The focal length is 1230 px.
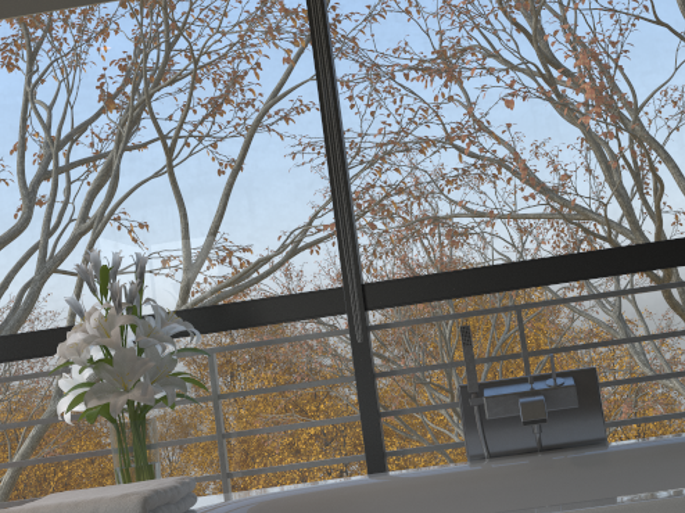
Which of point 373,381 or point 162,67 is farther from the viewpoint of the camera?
point 162,67

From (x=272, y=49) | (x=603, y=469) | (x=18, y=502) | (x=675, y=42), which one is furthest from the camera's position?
(x=18, y=502)

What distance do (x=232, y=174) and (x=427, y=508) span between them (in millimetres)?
12722

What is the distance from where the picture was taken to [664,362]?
60.5 ft

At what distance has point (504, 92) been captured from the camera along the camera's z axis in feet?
19.7

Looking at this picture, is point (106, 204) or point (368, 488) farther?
point (106, 204)

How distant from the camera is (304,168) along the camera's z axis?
618 cm

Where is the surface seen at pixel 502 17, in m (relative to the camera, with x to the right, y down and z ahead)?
(0.80, -1.20, 6.09)

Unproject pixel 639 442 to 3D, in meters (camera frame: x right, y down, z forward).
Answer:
(0.80, 0.50, 3.28)

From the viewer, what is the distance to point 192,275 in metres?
16.7

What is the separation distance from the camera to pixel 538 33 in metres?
17.6

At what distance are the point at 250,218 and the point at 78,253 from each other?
98 cm

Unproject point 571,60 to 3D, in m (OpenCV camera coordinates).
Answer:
(1.14, -0.97, 6.01)

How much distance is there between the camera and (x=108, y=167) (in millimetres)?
17600

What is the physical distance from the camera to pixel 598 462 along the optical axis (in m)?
3.24

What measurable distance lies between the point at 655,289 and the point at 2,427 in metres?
4.51

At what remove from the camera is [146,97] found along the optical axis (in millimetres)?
16151

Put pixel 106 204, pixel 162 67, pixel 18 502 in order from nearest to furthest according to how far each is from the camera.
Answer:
1. pixel 18 502
2. pixel 106 204
3. pixel 162 67

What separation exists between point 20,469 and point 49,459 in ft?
28.7

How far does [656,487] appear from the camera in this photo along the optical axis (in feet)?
10.4

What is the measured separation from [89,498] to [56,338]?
2.09 metres

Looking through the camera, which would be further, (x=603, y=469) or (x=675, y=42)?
(x=675, y=42)

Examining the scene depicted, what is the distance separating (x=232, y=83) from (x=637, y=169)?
18.8 ft
